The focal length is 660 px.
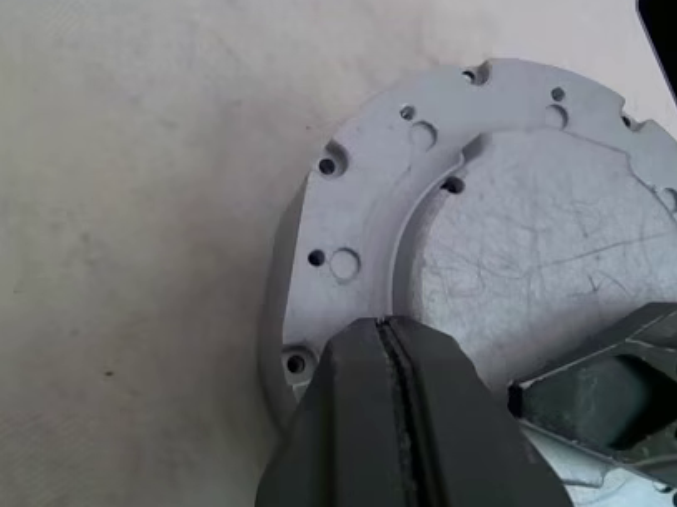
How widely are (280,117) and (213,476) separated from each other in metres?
0.093

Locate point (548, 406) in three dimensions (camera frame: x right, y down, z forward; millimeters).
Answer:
(32, 23, 99)

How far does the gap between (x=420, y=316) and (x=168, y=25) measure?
101mm

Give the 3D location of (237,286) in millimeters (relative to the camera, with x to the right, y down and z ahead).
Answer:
(-23, 8, 146)

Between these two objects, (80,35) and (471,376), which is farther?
(80,35)

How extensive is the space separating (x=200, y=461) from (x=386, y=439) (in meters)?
0.071

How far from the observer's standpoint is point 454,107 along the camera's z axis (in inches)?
4.69

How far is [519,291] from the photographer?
4.45 inches

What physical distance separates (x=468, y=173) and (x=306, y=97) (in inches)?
3.26

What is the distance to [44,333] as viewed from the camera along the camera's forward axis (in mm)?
115

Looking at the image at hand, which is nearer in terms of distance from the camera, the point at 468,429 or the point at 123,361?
the point at 468,429

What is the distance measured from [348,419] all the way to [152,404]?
68mm

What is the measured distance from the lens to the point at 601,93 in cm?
12.9

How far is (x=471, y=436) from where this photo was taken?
2.56 inches

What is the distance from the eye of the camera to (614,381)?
0.100 metres

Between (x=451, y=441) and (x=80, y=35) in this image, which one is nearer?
(x=451, y=441)

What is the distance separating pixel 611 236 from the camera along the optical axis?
11.9 centimetres

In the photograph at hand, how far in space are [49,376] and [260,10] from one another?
0.116 metres

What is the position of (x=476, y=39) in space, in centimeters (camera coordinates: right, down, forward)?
(5.3, -8.2, 25.7)

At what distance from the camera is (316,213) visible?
0.107 meters

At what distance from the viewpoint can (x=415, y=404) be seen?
0.231 ft
